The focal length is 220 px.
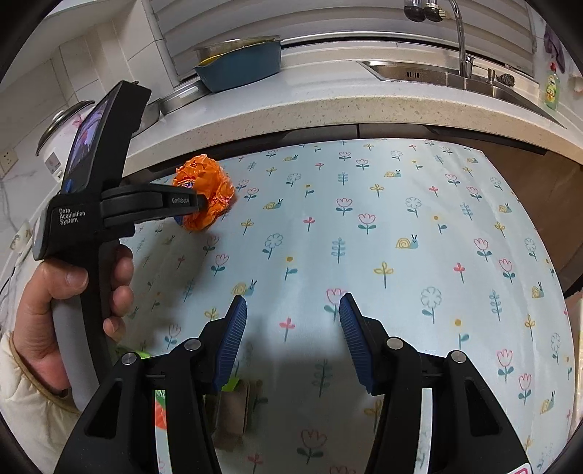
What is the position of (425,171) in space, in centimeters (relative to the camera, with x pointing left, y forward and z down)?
(-15.1, 21.7, -8.4)

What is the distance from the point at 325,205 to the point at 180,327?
0.172 meters

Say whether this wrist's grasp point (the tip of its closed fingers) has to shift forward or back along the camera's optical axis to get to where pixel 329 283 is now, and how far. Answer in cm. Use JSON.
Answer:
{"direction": "forward", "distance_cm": 3.1}

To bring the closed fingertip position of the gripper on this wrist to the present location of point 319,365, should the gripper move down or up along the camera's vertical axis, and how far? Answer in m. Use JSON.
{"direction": "down", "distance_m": 0.037}

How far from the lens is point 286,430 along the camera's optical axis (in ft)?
0.329

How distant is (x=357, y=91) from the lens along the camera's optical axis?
0.842 feet

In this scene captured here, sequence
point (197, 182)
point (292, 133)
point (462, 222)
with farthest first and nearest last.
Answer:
point (292, 133) → point (197, 182) → point (462, 222)

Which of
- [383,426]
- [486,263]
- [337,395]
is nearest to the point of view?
[383,426]

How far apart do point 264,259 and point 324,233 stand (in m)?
0.056

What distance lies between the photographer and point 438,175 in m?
0.208

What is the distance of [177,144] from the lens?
1.061 feet

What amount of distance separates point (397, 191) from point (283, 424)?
0.220m

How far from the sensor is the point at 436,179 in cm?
20.5

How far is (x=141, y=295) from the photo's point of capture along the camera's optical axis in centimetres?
19.6

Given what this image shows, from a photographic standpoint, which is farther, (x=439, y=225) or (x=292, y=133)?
(x=292, y=133)

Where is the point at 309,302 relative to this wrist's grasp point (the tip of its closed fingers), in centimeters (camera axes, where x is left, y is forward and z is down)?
(-1.1, 2.5, 0.3)

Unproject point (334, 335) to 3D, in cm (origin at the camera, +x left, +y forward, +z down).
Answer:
(-2.7, 13.5, 5.8)

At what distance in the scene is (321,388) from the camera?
0.115m

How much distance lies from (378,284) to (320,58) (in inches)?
31.75

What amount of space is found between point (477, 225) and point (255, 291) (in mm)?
204

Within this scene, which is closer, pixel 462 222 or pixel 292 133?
pixel 462 222

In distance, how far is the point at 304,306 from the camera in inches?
6.02

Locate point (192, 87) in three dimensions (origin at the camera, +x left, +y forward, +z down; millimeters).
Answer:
(318, 536, -500)

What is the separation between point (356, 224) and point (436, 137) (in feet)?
0.726

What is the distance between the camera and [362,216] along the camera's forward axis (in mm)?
195

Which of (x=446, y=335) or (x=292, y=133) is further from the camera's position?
(x=292, y=133)

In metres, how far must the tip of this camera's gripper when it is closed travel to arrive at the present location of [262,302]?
0.042
